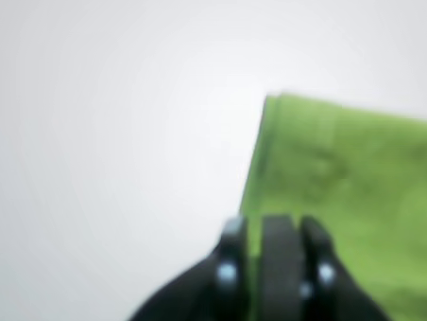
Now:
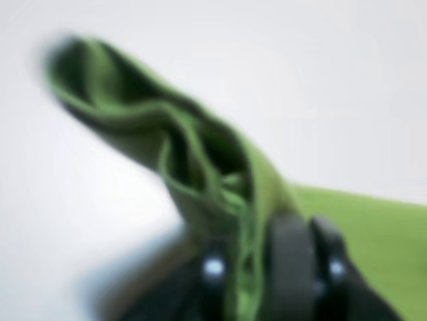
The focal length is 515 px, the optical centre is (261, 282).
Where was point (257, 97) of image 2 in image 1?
out of view
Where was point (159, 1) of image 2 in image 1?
out of view
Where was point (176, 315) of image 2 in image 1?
on the gripper
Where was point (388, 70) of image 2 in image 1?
out of view
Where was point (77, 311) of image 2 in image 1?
hidden
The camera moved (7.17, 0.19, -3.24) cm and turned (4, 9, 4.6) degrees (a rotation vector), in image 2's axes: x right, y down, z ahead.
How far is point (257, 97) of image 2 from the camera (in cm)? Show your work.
Match in image 1: out of view, so can't triangulate
Estimated depth ≈ 25.5 cm
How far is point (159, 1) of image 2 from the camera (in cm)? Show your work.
Match in image 1: out of view, so can't triangulate
Estimated depth ≈ 27.4 cm
